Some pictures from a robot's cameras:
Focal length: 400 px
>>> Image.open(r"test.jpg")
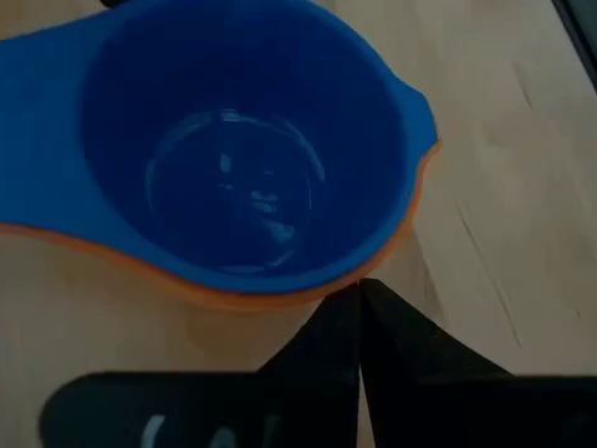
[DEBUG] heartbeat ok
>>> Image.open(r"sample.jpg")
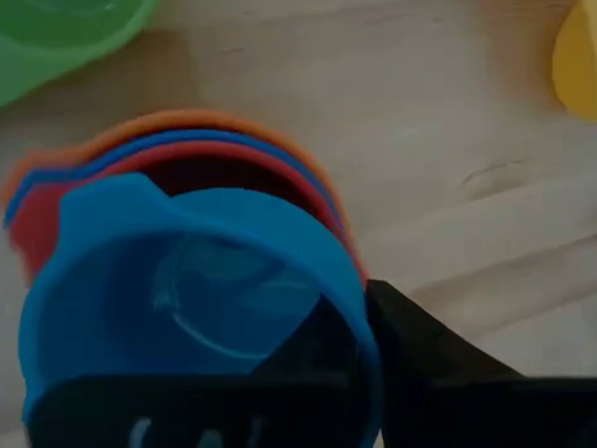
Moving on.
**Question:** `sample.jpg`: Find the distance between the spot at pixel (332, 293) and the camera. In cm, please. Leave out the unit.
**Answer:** 8

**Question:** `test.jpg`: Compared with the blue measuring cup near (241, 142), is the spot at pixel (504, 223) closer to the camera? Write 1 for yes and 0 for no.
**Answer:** 0

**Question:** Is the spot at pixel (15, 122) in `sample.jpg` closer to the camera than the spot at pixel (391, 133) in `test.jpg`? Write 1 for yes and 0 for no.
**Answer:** 0

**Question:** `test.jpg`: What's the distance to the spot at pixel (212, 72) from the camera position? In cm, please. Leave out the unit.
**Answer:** 12

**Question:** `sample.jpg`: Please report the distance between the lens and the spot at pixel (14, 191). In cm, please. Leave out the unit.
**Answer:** 14

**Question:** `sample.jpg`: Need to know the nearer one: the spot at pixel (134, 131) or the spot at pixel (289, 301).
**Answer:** spot at pixel (289, 301)

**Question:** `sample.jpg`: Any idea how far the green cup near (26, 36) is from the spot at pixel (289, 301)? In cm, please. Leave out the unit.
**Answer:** 10

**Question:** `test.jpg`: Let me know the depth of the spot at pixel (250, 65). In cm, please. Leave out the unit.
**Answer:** 12

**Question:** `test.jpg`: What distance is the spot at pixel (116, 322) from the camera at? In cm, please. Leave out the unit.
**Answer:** 12

